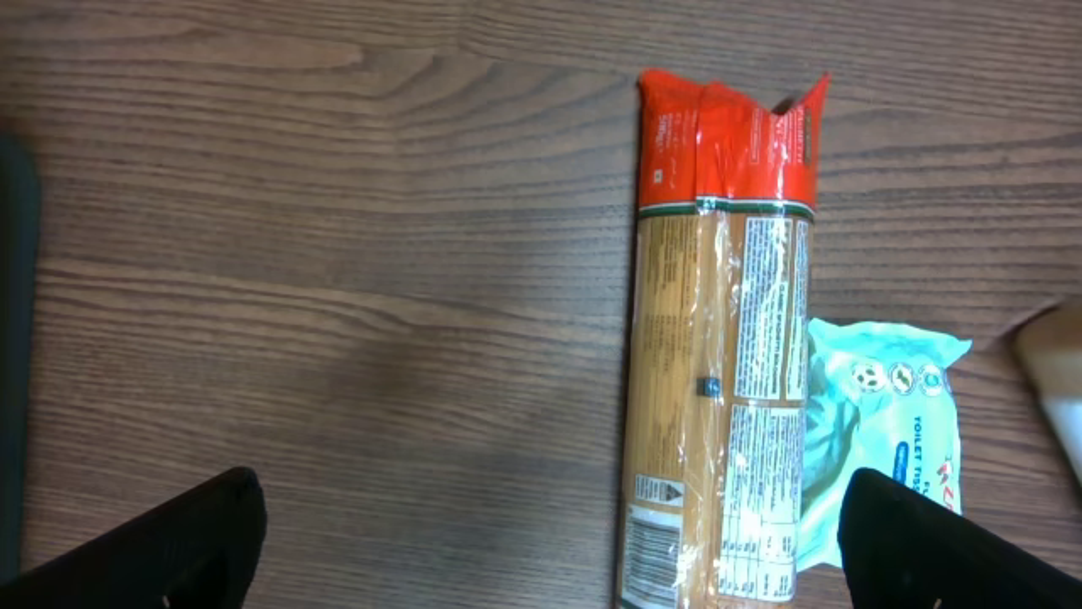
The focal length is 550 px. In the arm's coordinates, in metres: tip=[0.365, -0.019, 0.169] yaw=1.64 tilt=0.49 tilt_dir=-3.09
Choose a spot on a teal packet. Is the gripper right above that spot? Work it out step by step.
Teal packet: at (881, 400)
Spot straight below the gripper: (538, 384)
Error right in the picture ≈ 0.152 m
Error up in the picture ≈ -0.003 m
Picture right, in the arm's axes = (cos(yaw), sin(yaw)) = (cos(1.64), sin(1.64)) = (-0.069, 0.998)
Picture up, in the arm's axes = (-sin(yaw), cos(yaw)) = (-0.998, -0.069)
Move = error right × picture right + error up × picture up = 0.152 × (-0.069, 0.998) + (-0.003) × (-0.998, -0.069) = (-0.007, 0.152) m
Goal = tip + move = (0.365, -0.019) + (-0.007, 0.152) = (0.358, 0.133) m
Length of the move = √((-0.007)² + 0.152²) = 0.152 m
Lined up (within 0.02 m)? 0.152 ≥ 0.02, so no
